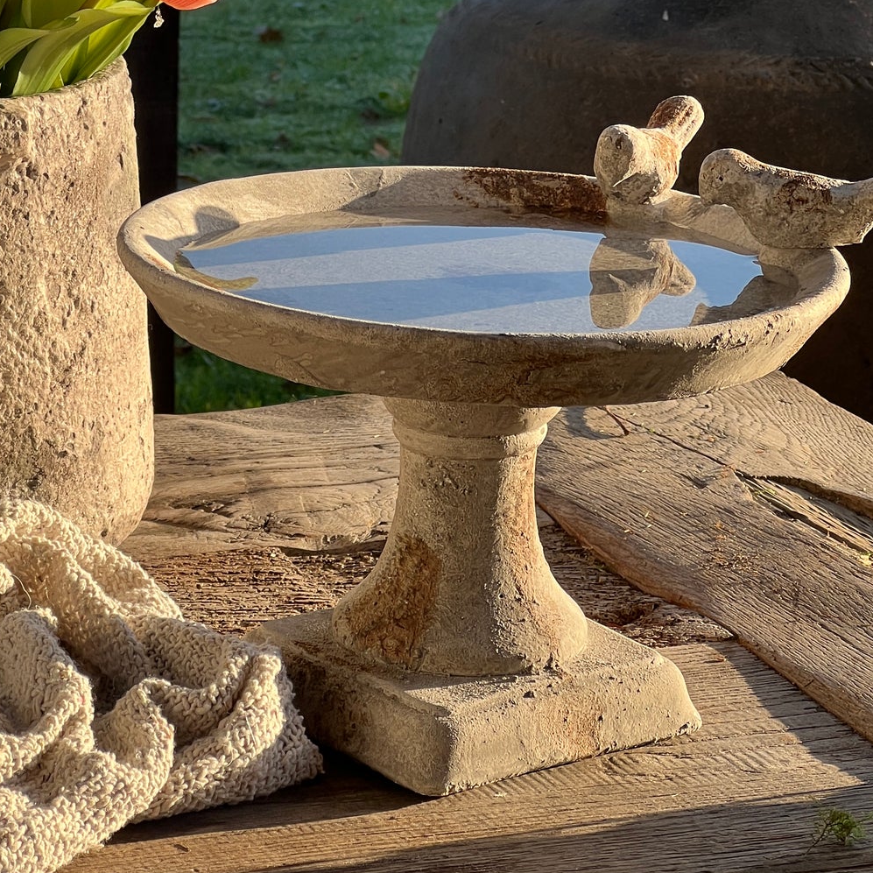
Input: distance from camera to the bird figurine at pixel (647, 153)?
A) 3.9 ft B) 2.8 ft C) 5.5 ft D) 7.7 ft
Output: A) 3.9 ft
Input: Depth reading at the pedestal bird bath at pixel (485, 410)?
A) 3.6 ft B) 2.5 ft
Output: A) 3.6 ft
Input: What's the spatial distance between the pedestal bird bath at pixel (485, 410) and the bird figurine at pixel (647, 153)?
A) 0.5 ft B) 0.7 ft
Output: A) 0.5 ft
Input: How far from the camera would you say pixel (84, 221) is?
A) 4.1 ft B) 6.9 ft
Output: A) 4.1 ft
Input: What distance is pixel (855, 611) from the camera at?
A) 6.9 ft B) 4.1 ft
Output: B) 4.1 ft
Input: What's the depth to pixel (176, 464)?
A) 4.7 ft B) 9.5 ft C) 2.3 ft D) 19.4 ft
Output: A) 4.7 ft
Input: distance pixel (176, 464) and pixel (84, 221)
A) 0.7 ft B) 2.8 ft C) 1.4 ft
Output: A) 0.7 ft
